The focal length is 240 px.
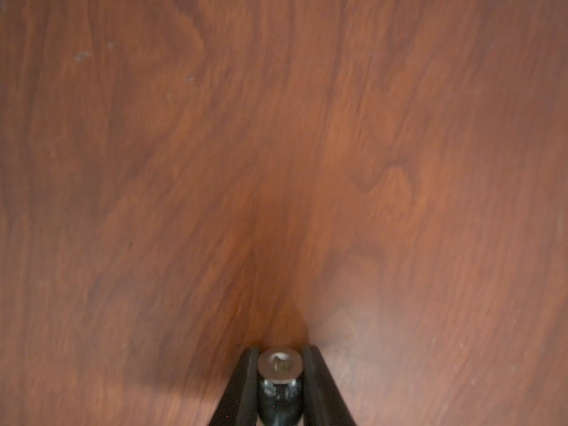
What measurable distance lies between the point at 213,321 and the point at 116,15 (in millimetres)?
103

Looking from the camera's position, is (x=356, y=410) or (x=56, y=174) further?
(x=356, y=410)

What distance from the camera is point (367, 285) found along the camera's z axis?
0.10 meters

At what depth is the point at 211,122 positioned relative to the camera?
8.3 centimetres

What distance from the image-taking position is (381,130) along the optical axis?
0.09 metres

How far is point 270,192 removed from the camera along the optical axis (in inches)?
3.43

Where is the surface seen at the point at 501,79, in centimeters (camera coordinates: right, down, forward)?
(8.0, -4.6, 8.9)

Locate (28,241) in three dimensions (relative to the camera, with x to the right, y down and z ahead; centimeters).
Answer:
(-9.0, 1.0, 8.3)

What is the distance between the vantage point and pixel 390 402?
0.10 m

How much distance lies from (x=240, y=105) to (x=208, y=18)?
27mm

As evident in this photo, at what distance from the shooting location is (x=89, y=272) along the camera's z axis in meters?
0.09

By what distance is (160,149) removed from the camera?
8.2 cm

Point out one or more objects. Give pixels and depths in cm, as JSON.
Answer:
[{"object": "small steel socket", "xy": [279, 371], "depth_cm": 7.5}]

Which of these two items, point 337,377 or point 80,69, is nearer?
point 80,69

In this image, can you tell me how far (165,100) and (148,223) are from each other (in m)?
0.04

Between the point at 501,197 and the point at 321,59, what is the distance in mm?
87

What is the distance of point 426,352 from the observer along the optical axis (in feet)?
0.33
